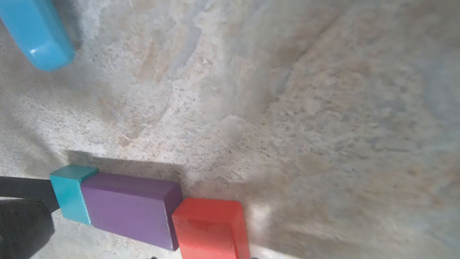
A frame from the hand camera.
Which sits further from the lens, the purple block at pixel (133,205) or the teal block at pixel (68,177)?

the teal block

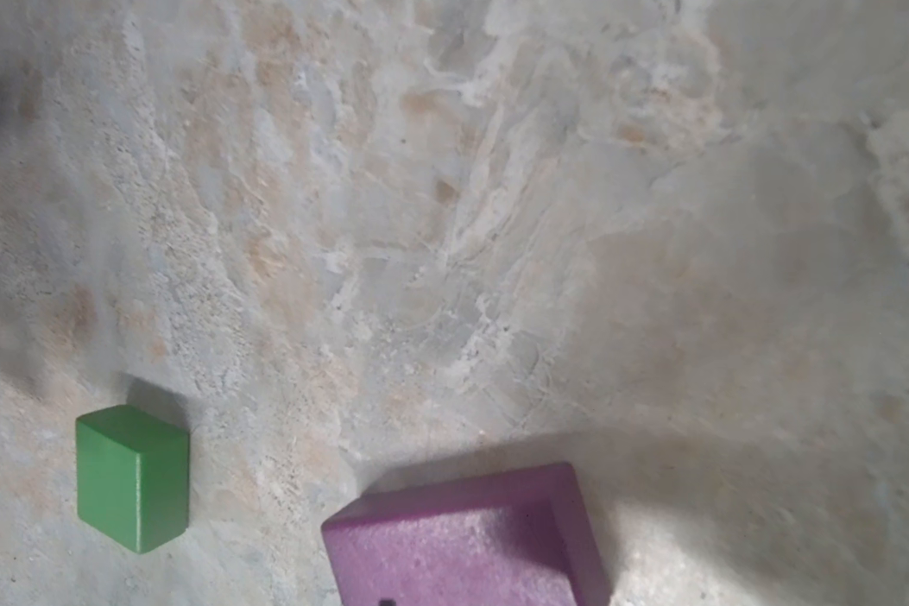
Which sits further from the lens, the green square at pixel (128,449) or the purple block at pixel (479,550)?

the green square

